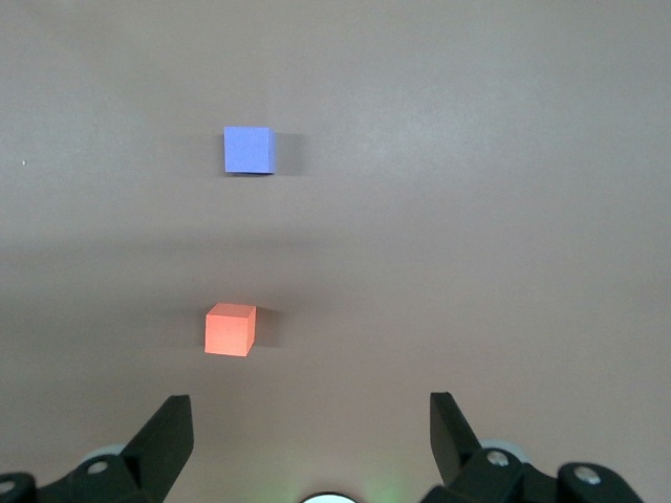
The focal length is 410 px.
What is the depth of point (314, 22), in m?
0.567
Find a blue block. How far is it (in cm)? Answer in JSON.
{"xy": [247, 146], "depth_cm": 54.6}
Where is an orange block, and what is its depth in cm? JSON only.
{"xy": [229, 322], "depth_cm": 59.4}
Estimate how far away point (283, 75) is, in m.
0.581
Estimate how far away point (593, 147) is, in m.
0.598
